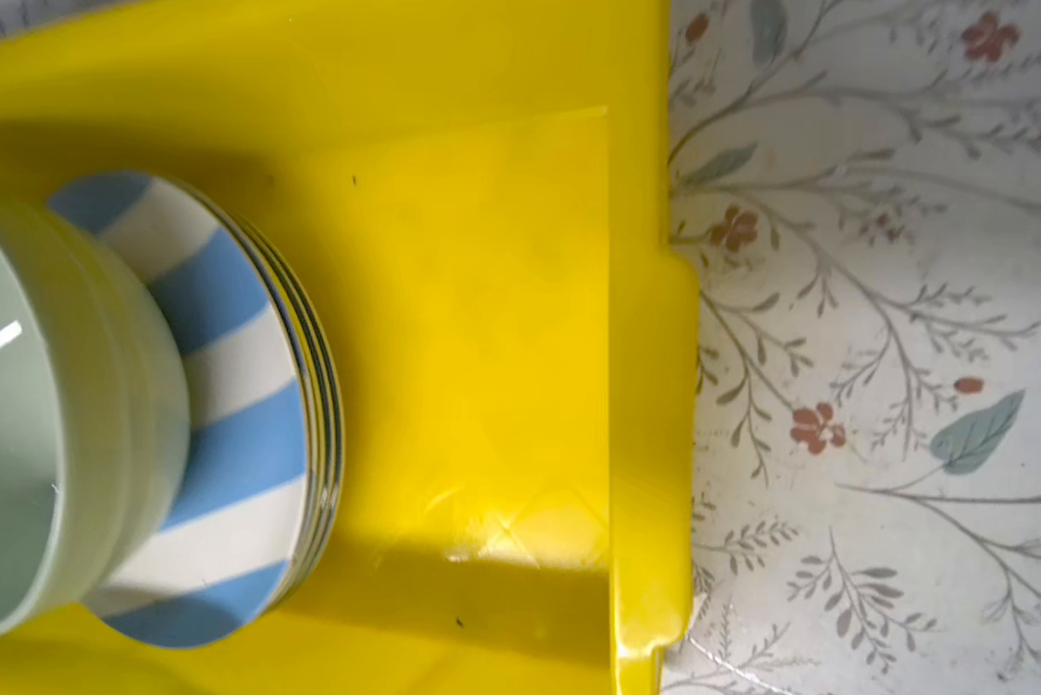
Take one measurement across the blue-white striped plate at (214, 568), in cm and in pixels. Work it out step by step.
Physical size ≈ 18.5 cm
Edges: (174, 184), (214, 640)
Size in pixels = √((214 − 174)² + (640 − 184)²) = 458 px
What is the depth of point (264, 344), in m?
0.233
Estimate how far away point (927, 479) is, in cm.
20.5
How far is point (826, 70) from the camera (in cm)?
19.8
